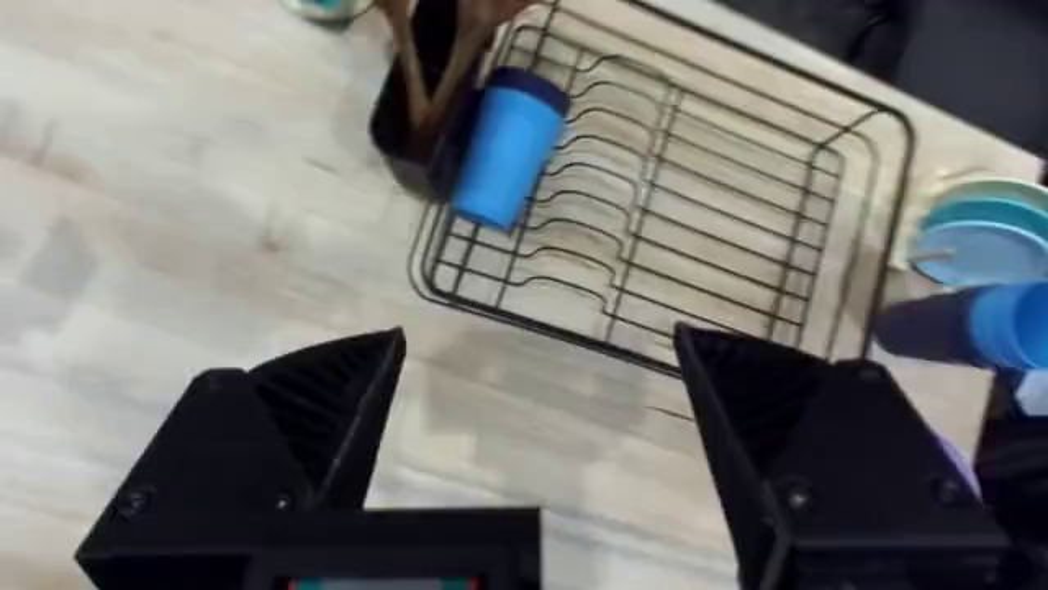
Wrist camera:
**Question:** Ignore everything else; how wide is the dark navy cup @ x=526, y=104? No need to be exact.
**Answer:** 0.06 m.

**Question:** Give the true size of the dark navy cup @ x=526, y=104 along its longest axis. No need to be exact.
**Answer:** 0.12 m.

**Question:** Compare the dark navy cup @ x=526, y=104 with the rack: which one is closer to the camera?
**Answer:** The dark navy cup.

